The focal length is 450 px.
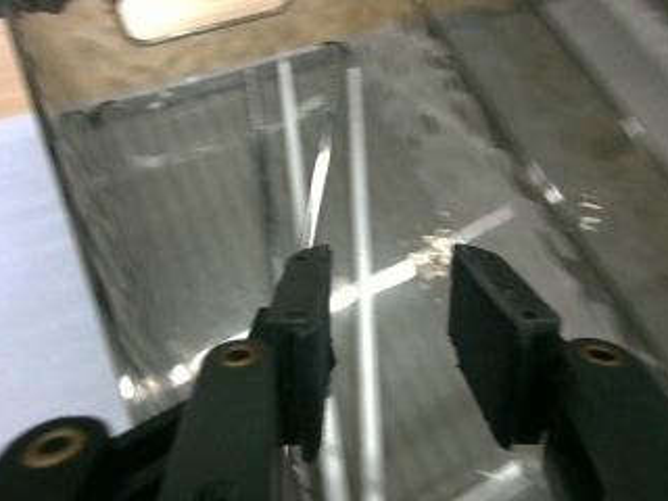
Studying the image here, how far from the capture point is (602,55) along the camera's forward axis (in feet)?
0.98

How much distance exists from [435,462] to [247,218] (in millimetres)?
142

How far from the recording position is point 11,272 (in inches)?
8.21

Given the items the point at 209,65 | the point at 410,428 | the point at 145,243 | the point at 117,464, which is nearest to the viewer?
the point at 117,464

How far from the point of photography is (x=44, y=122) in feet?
0.51

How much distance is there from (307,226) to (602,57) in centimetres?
23.9

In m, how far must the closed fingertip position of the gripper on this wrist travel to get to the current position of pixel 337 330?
0.10

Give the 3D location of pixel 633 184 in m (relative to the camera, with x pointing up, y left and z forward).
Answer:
(0.028, -0.126, 0.184)

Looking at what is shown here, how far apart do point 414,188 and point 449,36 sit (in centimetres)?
10.0

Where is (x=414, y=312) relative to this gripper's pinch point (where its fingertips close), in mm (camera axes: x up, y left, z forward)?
(-22, -24, 103)

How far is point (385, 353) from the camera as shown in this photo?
0.680ft

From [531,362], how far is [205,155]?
0.20 metres

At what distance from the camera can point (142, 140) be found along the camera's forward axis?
0.784 feet

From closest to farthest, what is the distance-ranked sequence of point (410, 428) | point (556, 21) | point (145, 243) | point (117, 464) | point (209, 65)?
point (117, 464) < point (410, 428) < point (145, 243) < point (209, 65) < point (556, 21)

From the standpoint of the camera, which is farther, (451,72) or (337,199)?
(451,72)

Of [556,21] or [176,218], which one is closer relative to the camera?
[176,218]

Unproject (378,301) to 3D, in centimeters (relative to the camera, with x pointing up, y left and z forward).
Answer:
(-2.4, -2.2, 21.6)

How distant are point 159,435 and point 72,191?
10.9 cm

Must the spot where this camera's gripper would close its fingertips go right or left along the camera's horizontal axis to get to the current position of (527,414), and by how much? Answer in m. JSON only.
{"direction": "right", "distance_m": 0.017}

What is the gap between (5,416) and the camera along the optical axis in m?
0.19

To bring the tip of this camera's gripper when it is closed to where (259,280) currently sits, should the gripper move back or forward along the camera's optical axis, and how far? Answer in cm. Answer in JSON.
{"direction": "forward", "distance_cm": 10.2}

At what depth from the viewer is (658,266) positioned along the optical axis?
0.611 ft

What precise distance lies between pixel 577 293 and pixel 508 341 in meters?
0.18

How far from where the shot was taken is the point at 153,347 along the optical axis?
170 millimetres

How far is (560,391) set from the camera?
0.07 meters

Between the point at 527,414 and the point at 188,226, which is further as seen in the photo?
the point at 188,226

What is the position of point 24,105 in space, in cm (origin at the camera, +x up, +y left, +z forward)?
(8.1, 17.2, 25.9)
